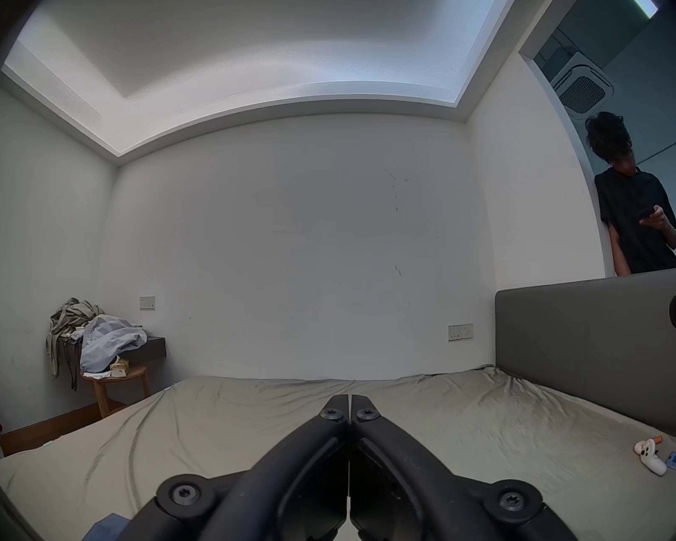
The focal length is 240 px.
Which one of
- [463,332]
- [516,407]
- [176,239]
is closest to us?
[516,407]

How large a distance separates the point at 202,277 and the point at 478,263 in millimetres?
1788

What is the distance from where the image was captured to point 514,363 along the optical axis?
101.9 centimetres

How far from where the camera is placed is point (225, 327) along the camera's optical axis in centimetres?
136.9

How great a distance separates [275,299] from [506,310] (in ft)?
4.499

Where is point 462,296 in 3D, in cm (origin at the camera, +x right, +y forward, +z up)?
(76.6, 133.2, -15.2)

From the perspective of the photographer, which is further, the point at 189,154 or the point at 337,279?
the point at 189,154

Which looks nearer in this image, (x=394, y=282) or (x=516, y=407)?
(x=516, y=407)

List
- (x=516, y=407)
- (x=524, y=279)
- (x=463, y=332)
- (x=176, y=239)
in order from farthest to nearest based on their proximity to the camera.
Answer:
(x=176, y=239)
(x=463, y=332)
(x=524, y=279)
(x=516, y=407)

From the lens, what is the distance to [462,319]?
1.312 meters

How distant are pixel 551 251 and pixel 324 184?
134.9 cm

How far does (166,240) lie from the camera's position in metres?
1.481

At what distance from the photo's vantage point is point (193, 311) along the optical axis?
1.393 m

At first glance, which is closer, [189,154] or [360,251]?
[360,251]

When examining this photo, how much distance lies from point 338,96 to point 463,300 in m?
1.624

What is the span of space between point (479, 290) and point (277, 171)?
1.530 meters

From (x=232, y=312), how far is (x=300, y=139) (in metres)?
1.254

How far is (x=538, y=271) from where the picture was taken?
939 mm

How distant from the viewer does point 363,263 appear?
1.391 meters

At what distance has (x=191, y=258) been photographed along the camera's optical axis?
4.749 ft

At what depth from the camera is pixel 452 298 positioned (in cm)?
133.5

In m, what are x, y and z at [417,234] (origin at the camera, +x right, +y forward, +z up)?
(0.485, 1.403, 0.228)

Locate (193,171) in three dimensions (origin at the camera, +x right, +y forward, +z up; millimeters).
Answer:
(-1117, 1557, 780)
